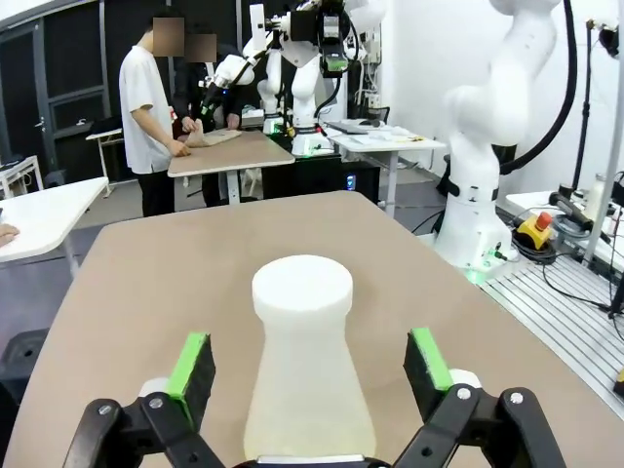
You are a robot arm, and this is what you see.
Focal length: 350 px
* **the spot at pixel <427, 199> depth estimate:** 133.2 inches
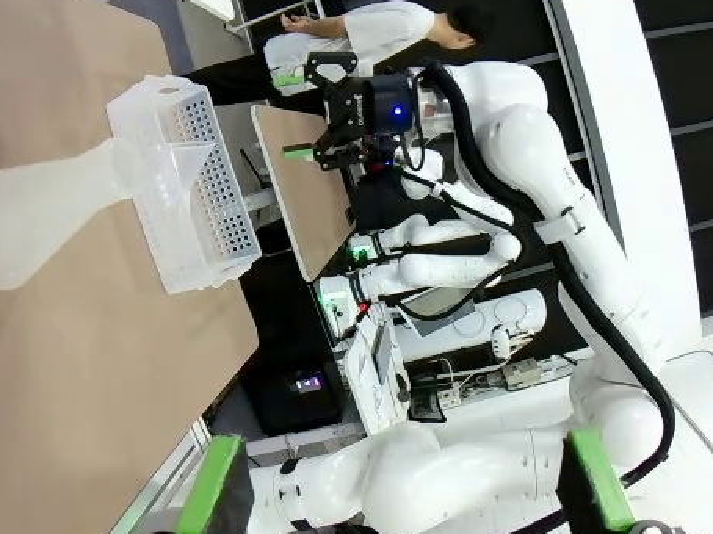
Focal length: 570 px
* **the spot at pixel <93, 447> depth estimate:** 19.2 inches
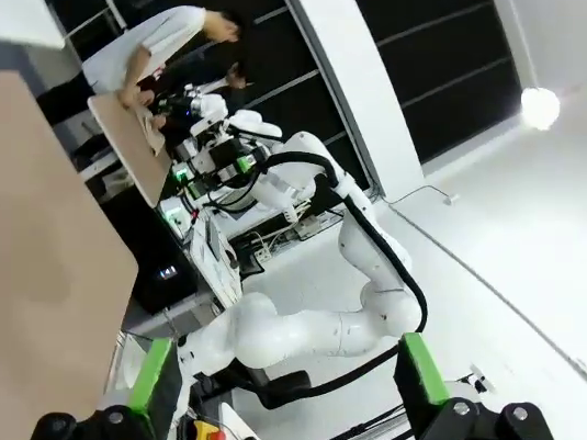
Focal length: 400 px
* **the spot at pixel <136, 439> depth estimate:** 3.6 inches
